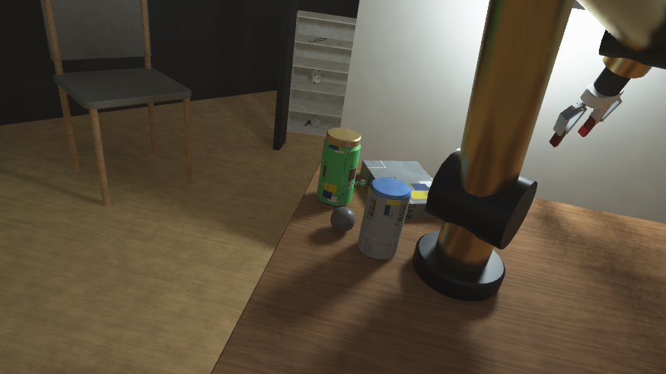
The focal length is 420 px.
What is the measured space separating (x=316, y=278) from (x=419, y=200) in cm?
28.9

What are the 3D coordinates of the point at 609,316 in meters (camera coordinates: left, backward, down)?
(-0.418, -0.637, 0.197)

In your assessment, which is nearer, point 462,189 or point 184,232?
point 462,189

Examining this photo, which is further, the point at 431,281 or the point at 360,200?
the point at 360,200

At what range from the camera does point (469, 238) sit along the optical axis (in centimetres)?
60.3

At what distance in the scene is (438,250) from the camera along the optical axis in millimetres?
651

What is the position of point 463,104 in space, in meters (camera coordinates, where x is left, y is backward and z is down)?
(-0.389, -1.244, -0.245)

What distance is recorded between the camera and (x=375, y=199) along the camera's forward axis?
633 mm

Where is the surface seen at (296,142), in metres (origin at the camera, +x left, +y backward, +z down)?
(0.231, -2.650, -0.281)

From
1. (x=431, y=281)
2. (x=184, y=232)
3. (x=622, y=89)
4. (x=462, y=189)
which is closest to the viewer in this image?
(x=462, y=189)

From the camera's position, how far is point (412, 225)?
0.788 meters

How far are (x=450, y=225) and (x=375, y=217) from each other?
112 millimetres

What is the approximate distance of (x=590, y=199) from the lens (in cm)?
130.6

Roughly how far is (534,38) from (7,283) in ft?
5.294

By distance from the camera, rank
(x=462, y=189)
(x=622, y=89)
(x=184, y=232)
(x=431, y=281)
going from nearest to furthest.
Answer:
(x=462, y=189), (x=431, y=281), (x=622, y=89), (x=184, y=232)

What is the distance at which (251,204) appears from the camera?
1.947m

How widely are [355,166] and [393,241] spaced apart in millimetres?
177

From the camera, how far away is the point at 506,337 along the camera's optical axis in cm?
57.0

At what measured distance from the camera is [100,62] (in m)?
2.520

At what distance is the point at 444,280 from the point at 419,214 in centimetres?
21.3

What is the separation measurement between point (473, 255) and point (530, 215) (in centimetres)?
34.6

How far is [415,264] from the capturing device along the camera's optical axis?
0.660 m

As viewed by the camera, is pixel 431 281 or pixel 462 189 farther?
pixel 431 281
